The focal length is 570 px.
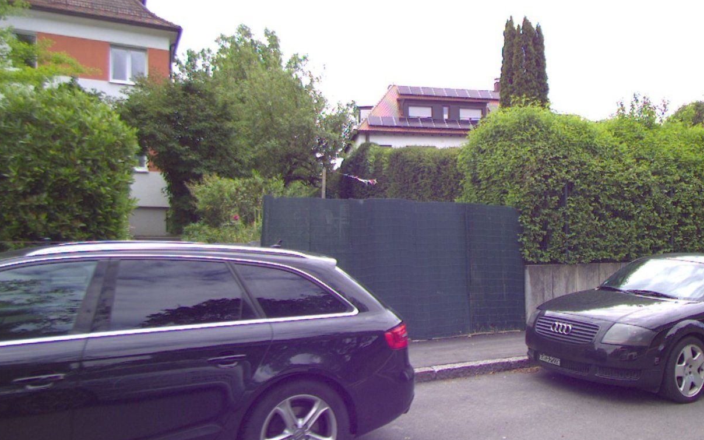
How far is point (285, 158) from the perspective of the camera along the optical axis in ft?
71.8

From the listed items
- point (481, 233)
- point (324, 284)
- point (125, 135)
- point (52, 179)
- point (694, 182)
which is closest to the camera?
point (324, 284)

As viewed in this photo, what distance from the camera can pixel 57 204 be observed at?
689 centimetres

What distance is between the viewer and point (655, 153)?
9.94 metres

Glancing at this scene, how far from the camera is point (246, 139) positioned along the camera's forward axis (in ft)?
64.1

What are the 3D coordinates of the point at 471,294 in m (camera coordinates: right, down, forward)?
(1.71, 1.03, 8.06)

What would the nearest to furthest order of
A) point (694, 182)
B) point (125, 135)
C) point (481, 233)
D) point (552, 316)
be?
point (552, 316) < point (125, 135) < point (481, 233) < point (694, 182)

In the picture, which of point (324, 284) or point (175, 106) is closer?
point (324, 284)

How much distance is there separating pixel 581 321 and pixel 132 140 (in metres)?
5.90

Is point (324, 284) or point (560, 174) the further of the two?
point (560, 174)

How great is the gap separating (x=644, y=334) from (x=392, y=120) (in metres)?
32.9

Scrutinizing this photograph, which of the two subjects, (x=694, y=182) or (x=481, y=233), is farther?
(x=694, y=182)

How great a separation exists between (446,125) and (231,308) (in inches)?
1374

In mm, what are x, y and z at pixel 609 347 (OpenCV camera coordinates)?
(2344, 1115, 4976)

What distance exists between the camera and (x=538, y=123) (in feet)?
30.2

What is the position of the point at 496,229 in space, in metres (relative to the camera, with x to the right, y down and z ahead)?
(2.14, 0.13, 8.30)

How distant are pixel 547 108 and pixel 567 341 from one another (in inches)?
208

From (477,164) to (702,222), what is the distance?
15.2ft

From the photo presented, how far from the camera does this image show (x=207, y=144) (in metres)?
16.5

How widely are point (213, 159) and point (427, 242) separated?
11.4 metres

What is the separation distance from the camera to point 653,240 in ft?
31.3

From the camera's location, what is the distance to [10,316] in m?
4.27

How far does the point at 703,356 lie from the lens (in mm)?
5154
